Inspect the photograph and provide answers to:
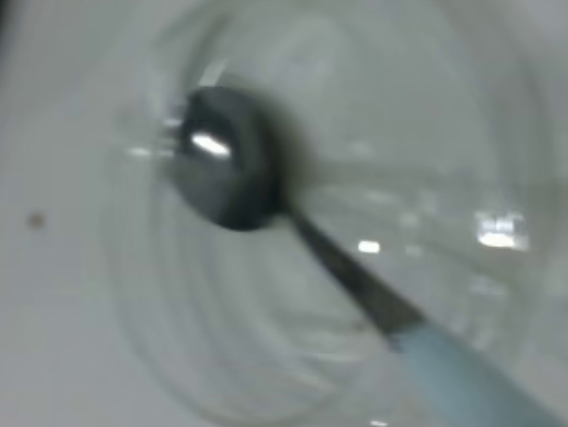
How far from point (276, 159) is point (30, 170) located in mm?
85

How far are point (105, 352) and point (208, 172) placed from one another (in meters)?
0.06

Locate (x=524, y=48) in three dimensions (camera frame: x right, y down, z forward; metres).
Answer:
(0.037, -0.025, 0.172)

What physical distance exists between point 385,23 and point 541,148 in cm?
3.8

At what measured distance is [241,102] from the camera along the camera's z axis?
0.682 ft

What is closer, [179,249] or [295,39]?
[295,39]

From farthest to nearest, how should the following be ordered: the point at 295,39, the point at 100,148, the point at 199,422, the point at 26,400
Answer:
1. the point at 26,400
2. the point at 100,148
3. the point at 199,422
4. the point at 295,39

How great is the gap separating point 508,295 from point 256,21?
7.4 centimetres

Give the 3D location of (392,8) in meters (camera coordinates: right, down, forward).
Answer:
(0.018, -0.035, 0.189)

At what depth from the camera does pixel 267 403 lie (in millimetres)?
212

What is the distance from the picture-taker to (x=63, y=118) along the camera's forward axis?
25.6cm

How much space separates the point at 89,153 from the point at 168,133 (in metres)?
0.03

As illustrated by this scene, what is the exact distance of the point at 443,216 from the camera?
18.2cm

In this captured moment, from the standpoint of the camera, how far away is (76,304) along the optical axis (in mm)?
254

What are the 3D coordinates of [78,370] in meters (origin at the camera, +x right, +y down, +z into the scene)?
(-0.046, 0.036, 0.254)

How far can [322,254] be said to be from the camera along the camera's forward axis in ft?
0.64

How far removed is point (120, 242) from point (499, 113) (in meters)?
0.10

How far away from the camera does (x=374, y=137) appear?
19.2 cm

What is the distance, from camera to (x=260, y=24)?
21.1 cm

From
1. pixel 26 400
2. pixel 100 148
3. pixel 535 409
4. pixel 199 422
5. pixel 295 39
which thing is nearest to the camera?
pixel 535 409

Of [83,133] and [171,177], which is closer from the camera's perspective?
[171,177]

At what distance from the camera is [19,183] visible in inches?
10.61

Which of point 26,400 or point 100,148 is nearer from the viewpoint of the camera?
point 100,148
